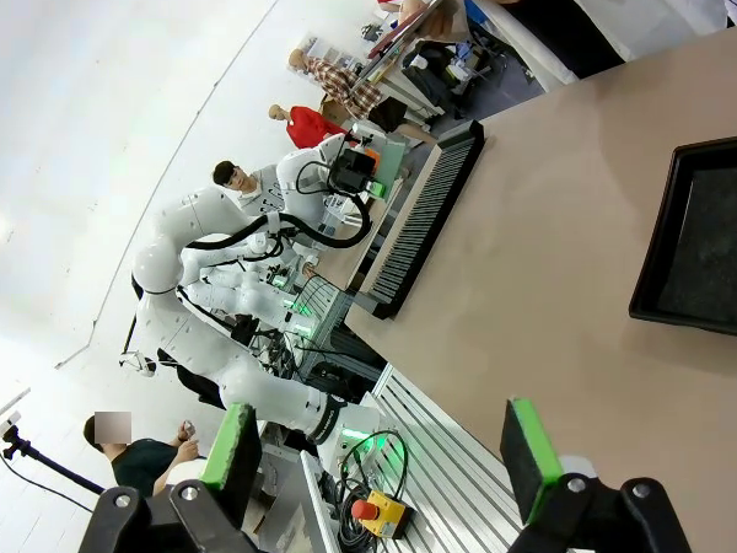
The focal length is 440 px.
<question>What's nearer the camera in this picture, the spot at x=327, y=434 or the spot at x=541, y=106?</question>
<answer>The spot at x=541, y=106.</answer>
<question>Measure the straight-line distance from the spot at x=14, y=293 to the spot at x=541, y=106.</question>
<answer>About 6.027 m.</answer>
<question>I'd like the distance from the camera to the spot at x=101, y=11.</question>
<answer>About 3.937 m.</answer>
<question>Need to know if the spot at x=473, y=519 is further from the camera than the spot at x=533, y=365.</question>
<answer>Yes.</answer>
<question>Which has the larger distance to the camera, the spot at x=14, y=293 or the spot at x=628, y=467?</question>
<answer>The spot at x=14, y=293.</answer>
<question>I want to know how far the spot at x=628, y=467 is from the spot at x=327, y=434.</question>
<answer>About 0.793 m.</answer>
